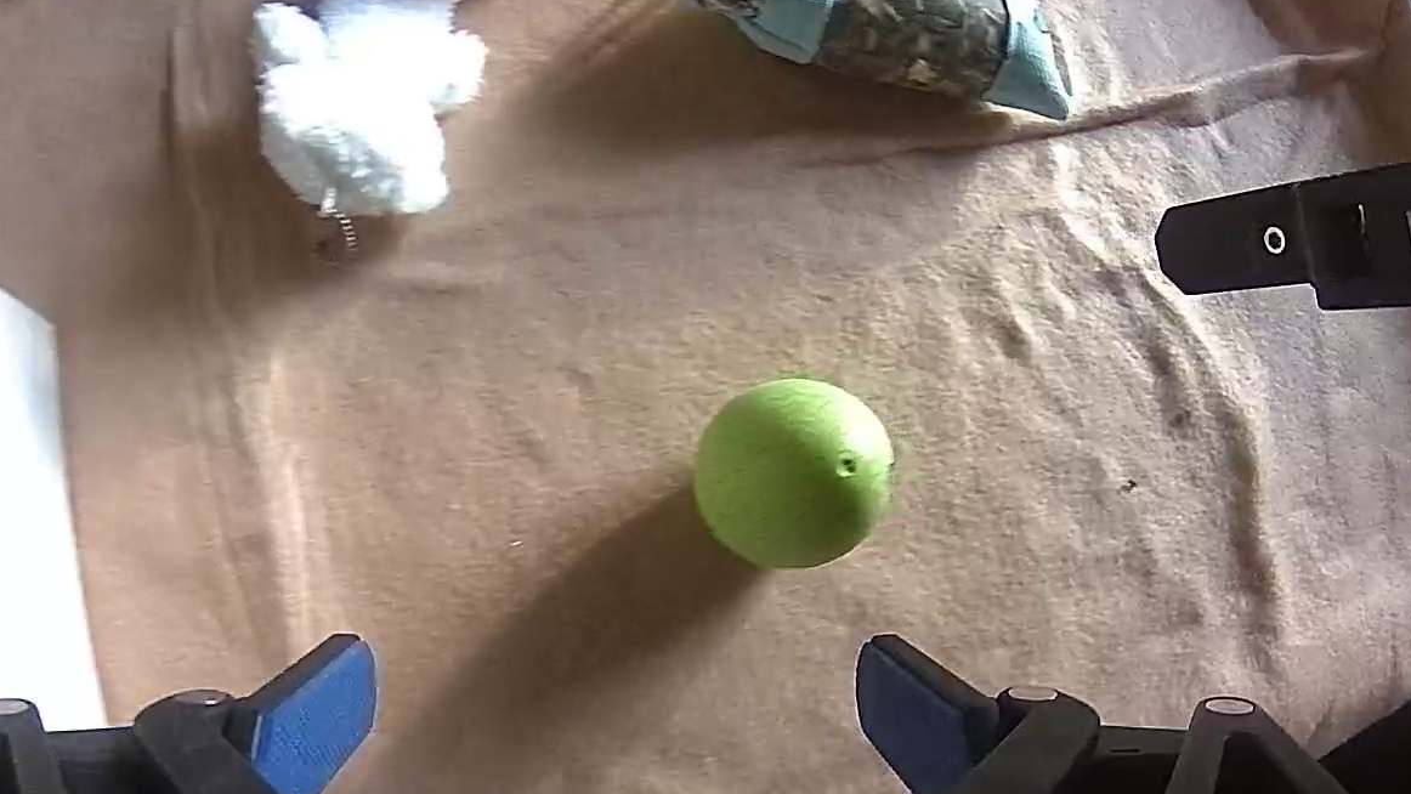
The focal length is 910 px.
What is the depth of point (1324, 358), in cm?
27.4
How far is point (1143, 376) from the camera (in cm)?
27.4
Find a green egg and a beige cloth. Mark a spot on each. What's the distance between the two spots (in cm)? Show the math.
Green egg: pixel (792, 461), depth ≈ 20.8 cm
Beige cloth: pixel (434, 446), depth ≈ 27.1 cm
Gap across the image ≈ 9.7 cm
Depth gap = 27.1 - 20.8 = 6.3 cm
Total distance = sqrt(gap across the image^2 + depth gap^2) = sqrt(9.7^2 + 6.3^2) = 11.6 cm
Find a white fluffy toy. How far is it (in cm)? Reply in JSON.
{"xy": [360, 78], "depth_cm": 25.8}
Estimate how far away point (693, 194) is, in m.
0.291
